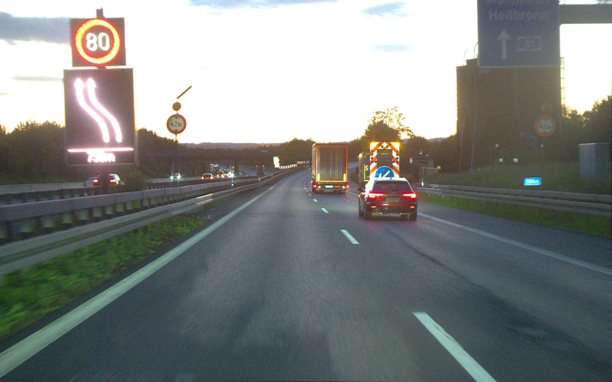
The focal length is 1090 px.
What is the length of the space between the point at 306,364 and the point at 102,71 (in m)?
20.0

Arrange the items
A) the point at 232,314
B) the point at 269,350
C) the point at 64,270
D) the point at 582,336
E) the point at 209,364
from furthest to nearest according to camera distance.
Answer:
1. the point at 64,270
2. the point at 232,314
3. the point at 582,336
4. the point at 269,350
5. the point at 209,364

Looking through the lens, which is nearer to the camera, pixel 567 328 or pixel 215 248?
pixel 567 328

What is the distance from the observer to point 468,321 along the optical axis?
1151 centimetres

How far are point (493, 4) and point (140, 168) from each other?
1708 centimetres

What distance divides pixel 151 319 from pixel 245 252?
32.8 feet

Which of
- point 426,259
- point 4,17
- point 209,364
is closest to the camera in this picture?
point 209,364

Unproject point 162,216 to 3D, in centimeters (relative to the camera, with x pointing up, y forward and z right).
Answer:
(-66, 2498, -324)

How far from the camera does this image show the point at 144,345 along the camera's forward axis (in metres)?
9.86

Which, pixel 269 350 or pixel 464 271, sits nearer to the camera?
pixel 269 350

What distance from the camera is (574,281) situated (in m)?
16.0

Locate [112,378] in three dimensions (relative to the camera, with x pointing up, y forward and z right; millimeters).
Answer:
(-1425, 8202, -1441)

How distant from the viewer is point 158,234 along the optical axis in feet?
84.0

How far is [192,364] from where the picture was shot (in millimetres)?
8895

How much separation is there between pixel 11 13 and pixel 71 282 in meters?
14.6

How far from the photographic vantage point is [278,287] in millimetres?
15031

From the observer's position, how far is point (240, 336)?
10275 millimetres

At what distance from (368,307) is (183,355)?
12.3ft

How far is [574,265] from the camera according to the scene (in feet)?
61.7

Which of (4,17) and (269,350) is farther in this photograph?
(4,17)

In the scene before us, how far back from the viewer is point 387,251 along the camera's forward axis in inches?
855

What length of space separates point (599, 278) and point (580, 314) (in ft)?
15.0

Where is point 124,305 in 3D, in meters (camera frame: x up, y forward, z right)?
(-1.39, 12.84, -2.11)
